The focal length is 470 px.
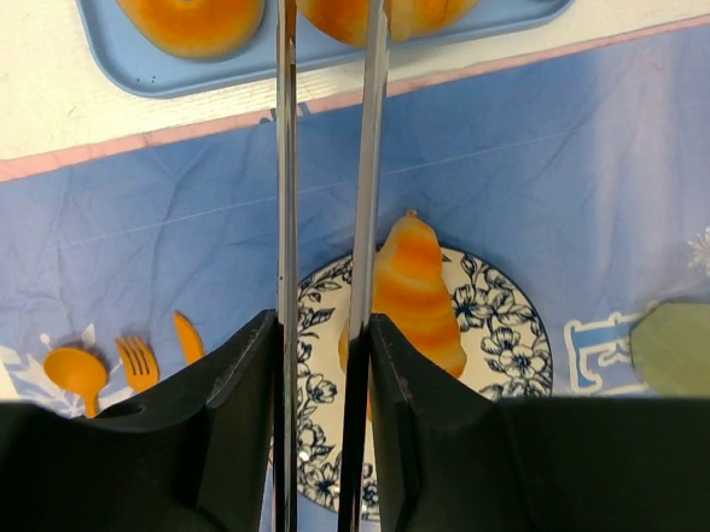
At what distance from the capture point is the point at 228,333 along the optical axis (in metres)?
0.334

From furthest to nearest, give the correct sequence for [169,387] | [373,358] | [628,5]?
[628,5] → [373,358] → [169,387]

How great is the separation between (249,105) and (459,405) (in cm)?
27.0

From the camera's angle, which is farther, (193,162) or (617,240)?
(617,240)

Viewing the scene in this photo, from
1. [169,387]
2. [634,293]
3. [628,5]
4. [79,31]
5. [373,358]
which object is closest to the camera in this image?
[169,387]

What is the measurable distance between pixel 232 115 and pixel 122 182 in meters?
0.085

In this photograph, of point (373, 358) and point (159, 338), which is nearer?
point (373, 358)

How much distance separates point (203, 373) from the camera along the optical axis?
9.3 centimetres

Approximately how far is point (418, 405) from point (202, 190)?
0.268 metres

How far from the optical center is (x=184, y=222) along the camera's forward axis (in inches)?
12.34

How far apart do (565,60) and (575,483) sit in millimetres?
338

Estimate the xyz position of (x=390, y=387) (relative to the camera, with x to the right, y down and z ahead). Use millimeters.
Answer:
(7, 23, 89)

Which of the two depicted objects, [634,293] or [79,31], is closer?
[79,31]

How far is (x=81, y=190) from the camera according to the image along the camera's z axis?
30.3 cm

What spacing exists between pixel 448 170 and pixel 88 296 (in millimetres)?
261

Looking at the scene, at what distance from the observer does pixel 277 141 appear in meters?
0.302

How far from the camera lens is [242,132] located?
0.993ft

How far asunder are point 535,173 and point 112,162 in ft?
0.922

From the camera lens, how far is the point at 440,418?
6.9 centimetres

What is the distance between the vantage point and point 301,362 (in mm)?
338

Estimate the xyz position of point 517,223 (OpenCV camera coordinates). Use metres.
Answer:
(0.113, -0.029, 0.331)

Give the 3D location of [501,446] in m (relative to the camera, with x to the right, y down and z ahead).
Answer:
(0.012, 0.014, 0.038)

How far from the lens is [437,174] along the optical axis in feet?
1.046
